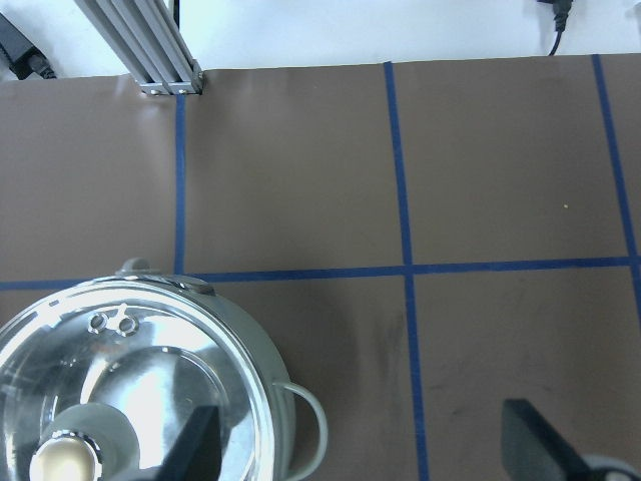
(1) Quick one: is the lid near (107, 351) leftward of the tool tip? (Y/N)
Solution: Y.
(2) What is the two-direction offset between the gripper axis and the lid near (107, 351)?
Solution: 0.207 metres left and 0.065 metres down.
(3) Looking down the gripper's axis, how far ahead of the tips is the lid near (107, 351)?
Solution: 0.254 metres.
